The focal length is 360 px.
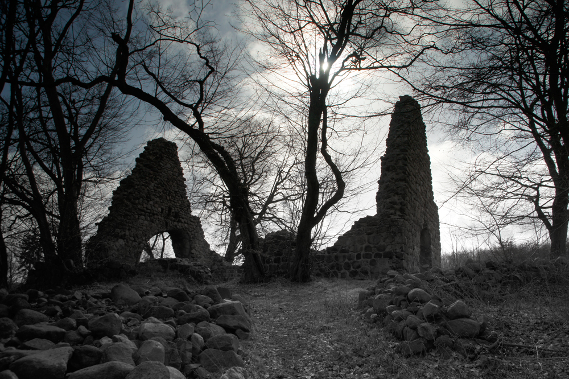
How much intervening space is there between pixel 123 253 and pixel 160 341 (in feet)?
25.4

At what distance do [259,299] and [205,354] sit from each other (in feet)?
9.80

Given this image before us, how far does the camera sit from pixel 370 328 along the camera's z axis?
3.66 meters

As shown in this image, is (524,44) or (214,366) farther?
(524,44)

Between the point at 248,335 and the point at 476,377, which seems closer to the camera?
the point at 476,377

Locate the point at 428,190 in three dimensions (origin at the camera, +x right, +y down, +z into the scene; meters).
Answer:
(4.28, 0.03, 10.55)

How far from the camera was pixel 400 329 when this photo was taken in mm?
3154

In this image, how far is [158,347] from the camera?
2492 mm

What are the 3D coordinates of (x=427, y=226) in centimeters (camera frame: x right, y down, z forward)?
(392, 102, 977)

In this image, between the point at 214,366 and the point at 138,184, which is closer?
the point at 214,366

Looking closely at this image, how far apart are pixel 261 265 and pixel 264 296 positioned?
172cm

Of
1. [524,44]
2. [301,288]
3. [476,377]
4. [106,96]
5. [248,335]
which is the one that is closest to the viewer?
[476,377]

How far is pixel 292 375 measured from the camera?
267 cm

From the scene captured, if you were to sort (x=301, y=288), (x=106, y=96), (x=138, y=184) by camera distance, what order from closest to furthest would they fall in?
(x=301, y=288) → (x=106, y=96) → (x=138, y=184)

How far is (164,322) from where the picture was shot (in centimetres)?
326

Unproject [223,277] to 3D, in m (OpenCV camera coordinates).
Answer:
(-1.50, 2.20, 8.81)

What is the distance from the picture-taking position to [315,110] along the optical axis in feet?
22.6

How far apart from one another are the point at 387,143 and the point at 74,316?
7.51 metres

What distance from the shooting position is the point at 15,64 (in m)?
5.01

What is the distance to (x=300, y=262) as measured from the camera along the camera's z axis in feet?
23.4

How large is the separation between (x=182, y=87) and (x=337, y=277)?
5296mm

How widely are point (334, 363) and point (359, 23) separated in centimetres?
611

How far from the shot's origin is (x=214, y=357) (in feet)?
8.77
